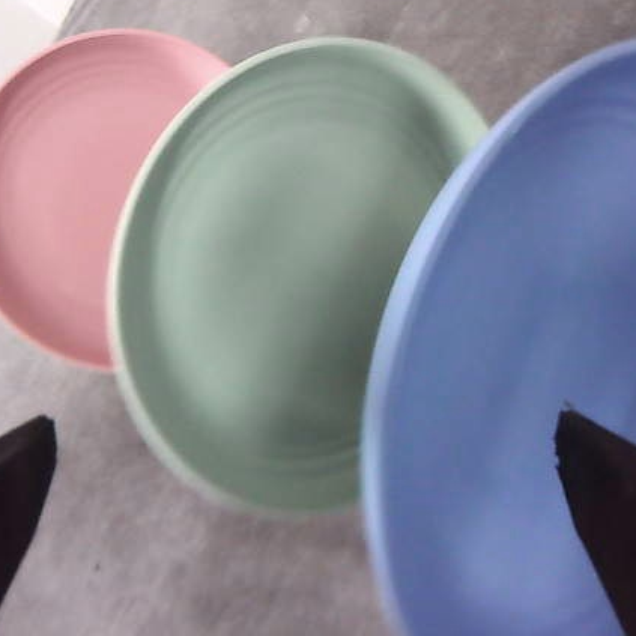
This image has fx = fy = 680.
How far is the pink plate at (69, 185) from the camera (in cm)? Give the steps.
True span ≈ 17.9 cm
Edge pixels: (12, 326), (126, 30)
Span in the image = √((126 − 12)² + (326 − 30)²) = 317 px
Depth = focal length × true span / span in the image = 680 × 17.9 / 317 = 38.4 cm
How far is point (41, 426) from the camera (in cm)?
11.9
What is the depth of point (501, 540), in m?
0.205
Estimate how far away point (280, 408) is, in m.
0.298
